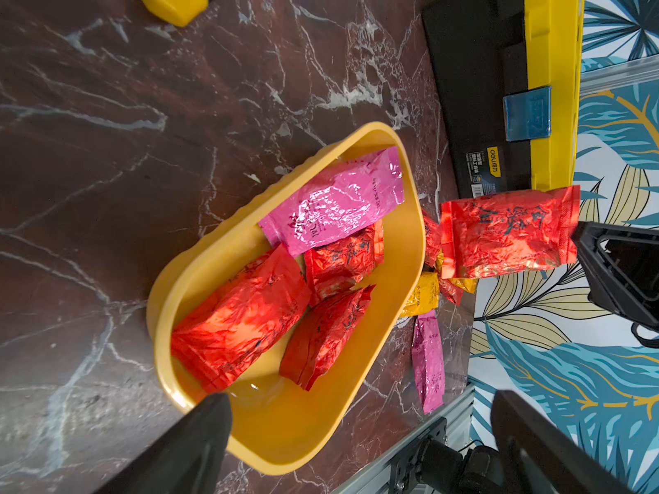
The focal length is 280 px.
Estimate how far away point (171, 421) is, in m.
0.185
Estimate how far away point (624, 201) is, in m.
0.605
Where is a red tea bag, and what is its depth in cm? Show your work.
Pixel: (236, 325)
Edge pixels: (217, 288), (270, 346)
Size in the image = √((270 - 217)² + (346 - 288)²) = 79 px
Real size ≈ 5.4 cm
Distance = focal length × real size / size in the image = 280 × 5.4 / 79 = 19.1 cm
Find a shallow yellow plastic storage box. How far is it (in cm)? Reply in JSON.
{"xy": [285, 420], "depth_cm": 21.4}
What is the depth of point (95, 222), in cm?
15.0
